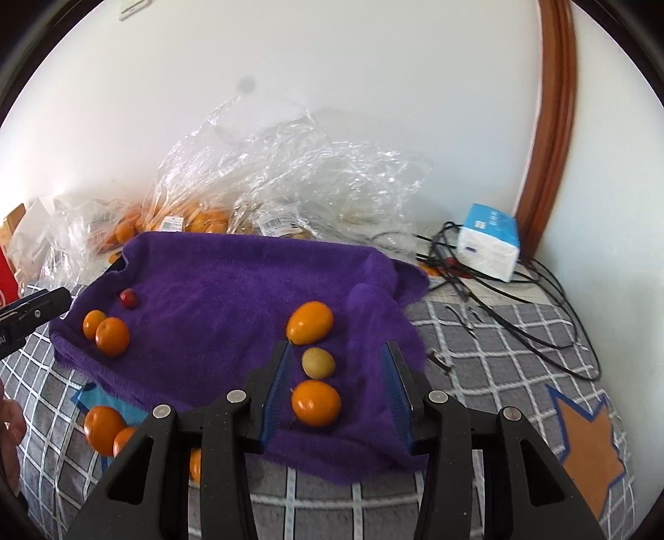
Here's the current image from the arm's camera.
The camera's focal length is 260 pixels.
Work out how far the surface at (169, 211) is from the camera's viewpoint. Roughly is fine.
340 millimeters.

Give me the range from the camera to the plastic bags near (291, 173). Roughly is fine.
337 millimeters.

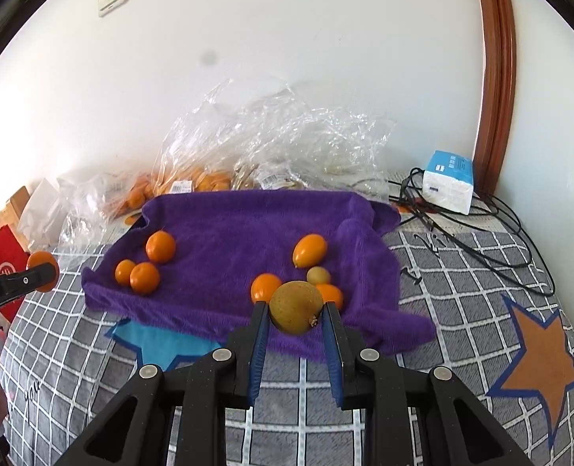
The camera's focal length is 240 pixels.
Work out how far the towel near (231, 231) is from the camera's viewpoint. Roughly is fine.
335 millimeters.

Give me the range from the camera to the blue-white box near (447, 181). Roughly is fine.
318 millimeters.

